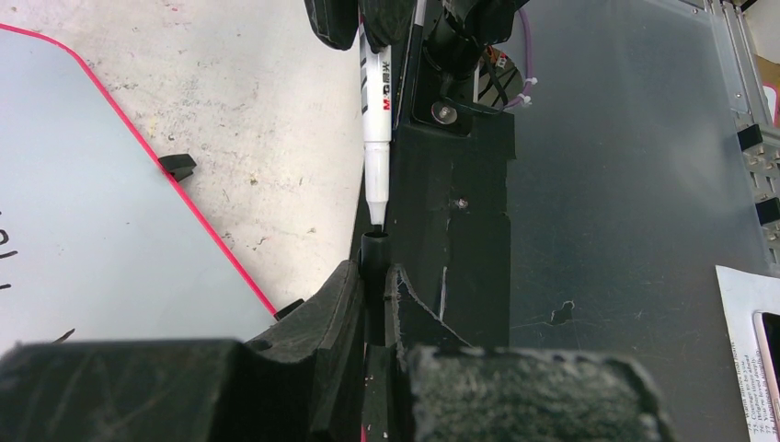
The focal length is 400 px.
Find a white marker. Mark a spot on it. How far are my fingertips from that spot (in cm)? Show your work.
Where the fingertips would meet: at (373, 271), depth ≈ 14.9 cm
White marker: at (374, 62), depth ≈ 12.4 cm
Ahead = object depth - fingertip depth = 12.4 - 14.9 = -2.5 cm
Right of the fingertips ≈ 0.1 cm
Down from the fingertips ≈ -6.8 cm
Straight-line distance = sqrt(ahead^2 + right^2 + down^2) = sqrt((-2.5)^2 + 0.1^2 + (-6.8)^2) = 7.2 cm
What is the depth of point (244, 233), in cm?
34.4
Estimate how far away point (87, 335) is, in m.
0.196
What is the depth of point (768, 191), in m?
0.556
